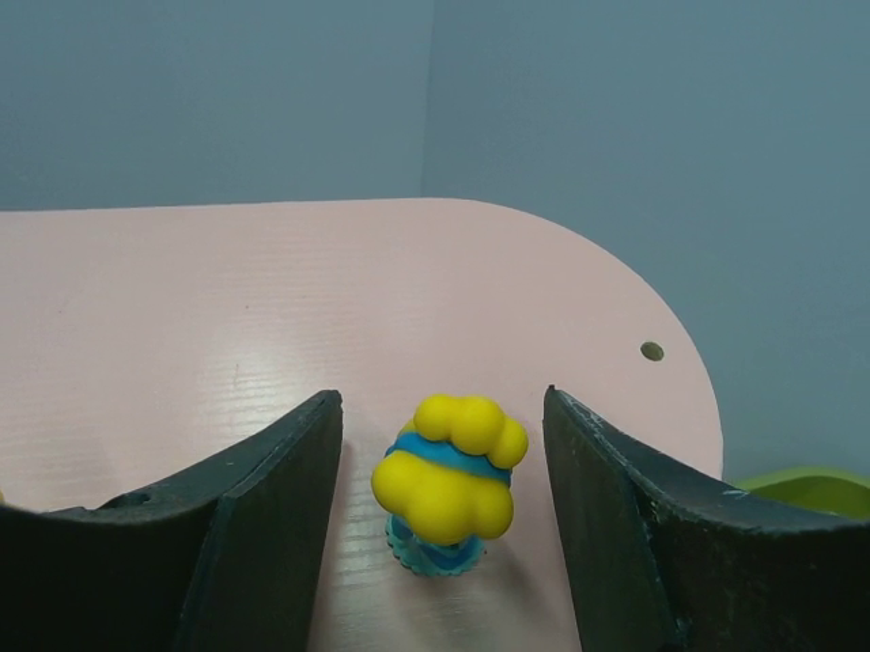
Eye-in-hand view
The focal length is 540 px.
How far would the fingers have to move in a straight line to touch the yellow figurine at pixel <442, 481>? 4.9 cm.
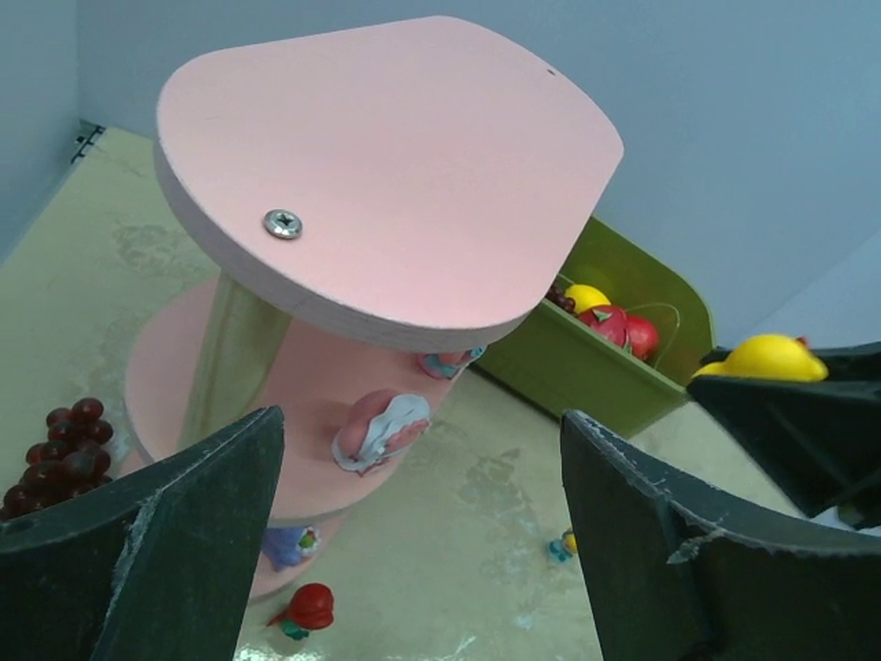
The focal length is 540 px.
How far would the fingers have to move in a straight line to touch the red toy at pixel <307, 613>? 32.5 cm.
